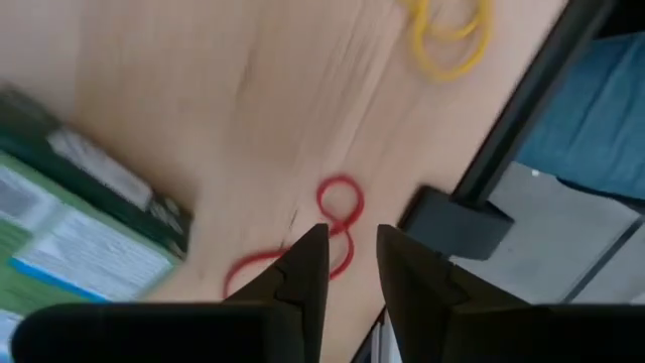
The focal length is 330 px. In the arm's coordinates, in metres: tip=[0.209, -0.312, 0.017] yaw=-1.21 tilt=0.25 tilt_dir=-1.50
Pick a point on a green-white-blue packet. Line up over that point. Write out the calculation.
Green-white-blue packet: at (76, 237)
Spot straight below the gripper: (330, 198)
Offset right in the picture ≈ -0.084 m
Offset up in the picture ≈ 0.010 m (as if seen from straight overhead; perspective puts the point's pixel below the landing spot)
Picture right, in the arm's axes = (cos(yaw), sin(yaw)) = (cos(-1.21), sin(-1.21)) = (0.353, -0.936)
Picture up, in the arm's axes = (-sin(yaw), cos(yaw)) = (0.936, 0.353)
Move = offset right * picture right + offset up * picture up = -0.084 * (0.353, -0.936) + 0.010 * (0.936, 0.353) = (-0.020, 0.082) m
Goal = tip + move = (0.209, -0.312) + (-0.020, 0.082) = (0.189, -0.230) m
Length of the move = sqrt((-0.020)^2 + 0.082^2) = 0.084 m
Lined up before moving (within 0.02 m)? 0.084 >= 0.02, so no
